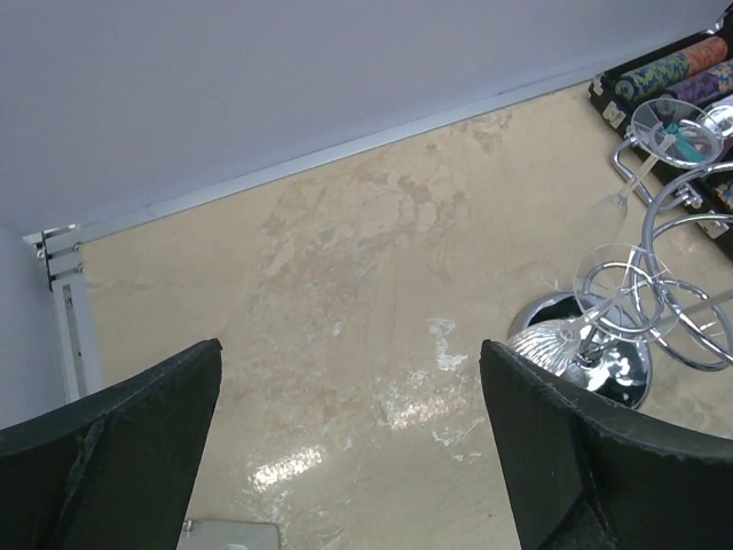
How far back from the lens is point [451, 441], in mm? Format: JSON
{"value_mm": 441}

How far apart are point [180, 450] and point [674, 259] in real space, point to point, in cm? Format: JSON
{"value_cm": 57.7}

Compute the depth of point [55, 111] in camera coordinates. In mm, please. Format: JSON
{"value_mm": 405}

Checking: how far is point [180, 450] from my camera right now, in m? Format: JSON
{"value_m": 0.115}

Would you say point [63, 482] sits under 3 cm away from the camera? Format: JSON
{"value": false}

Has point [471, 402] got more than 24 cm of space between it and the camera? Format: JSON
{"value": true}

